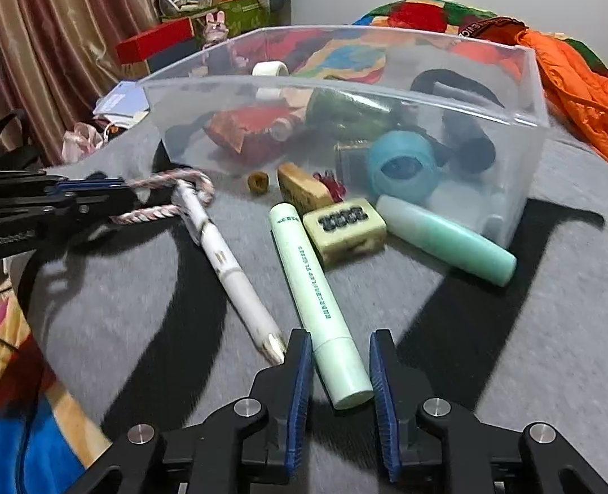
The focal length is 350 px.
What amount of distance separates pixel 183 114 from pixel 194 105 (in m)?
0.016

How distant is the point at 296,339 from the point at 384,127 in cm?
9.9

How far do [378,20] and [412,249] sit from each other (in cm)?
82.5

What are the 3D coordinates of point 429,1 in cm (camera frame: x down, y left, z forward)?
(-67.4, -32.3, 73.3)

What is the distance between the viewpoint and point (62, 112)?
144.7cm

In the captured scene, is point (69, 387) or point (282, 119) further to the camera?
point (282, 119)

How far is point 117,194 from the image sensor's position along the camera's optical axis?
0.634ft

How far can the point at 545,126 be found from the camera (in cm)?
10.4

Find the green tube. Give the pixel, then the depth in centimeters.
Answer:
(318, 299), 13.4 centimeters

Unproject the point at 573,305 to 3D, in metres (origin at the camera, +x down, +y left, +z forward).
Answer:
(0.028, -0.129, 0.130)

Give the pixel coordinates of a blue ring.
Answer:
[402,166]

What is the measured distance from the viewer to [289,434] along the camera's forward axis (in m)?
0.071

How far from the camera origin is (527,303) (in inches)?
5.40

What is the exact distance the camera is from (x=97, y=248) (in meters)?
0.194

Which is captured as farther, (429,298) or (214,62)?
(214,62)

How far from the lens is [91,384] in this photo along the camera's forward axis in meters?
0.128

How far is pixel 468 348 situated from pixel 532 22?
1.767 m

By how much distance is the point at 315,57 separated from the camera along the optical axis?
0.295 metres

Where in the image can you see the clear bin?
(462, 104)

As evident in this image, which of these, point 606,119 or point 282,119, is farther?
point 606,119
